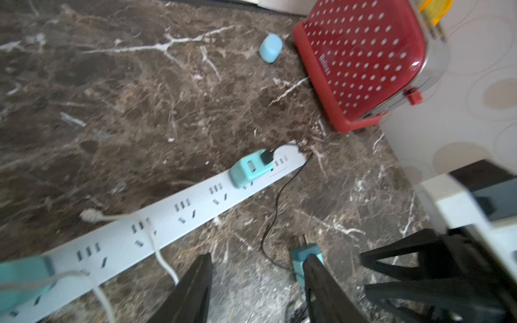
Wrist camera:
- TCP centering move for the blue headset case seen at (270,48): Right 3 cm, then up 11 cm.
- sideways offset of the white power strip from fingertips: Left 9 cm.
- the red toaster lateral side vs the fingertips: Right.
- fingertips to the white power strip along approach axis: 9 cm.
- the blue headset case axial distance ahead of gripper: 37 cm.
